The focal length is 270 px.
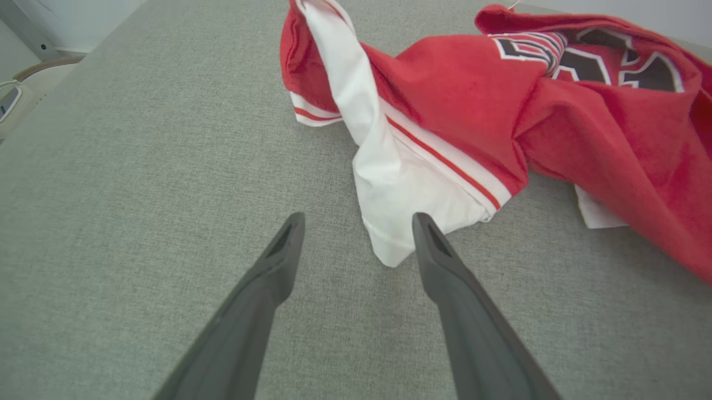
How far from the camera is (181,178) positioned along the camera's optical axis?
0.558ft

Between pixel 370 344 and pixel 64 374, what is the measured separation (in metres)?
0.16

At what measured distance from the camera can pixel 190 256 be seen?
0.15m

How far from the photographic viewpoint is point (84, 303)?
14.1cm

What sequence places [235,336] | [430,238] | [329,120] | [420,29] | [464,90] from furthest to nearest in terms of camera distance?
[420,29] → [329,120] → [464,90] → [430,238] → [235,336]

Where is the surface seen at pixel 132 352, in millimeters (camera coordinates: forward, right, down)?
(133, -112, 81)

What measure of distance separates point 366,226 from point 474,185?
2.44 inches

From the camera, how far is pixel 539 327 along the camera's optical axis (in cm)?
14.1

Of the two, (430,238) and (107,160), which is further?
(107,160)

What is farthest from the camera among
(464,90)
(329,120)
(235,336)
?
(329,120)

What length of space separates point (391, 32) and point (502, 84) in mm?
157

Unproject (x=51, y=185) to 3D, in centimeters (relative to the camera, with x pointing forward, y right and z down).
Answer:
(16.9, -19.7, -0.5)

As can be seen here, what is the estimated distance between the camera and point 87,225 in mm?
157

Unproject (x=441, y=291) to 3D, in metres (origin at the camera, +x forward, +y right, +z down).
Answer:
(0.077, 0.025, 0.028)

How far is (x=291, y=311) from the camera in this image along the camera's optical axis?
0.472 feet

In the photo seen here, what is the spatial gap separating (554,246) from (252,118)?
20.8 centimetres

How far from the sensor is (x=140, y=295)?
144 millimetres

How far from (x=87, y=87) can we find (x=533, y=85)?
0.32 m

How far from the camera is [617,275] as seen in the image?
0.15 m

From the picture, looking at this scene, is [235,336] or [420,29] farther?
[420,29]

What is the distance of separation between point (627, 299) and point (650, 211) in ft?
0.19

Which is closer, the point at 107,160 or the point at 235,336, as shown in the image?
the point at 235,336

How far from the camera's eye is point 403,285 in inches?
5.83
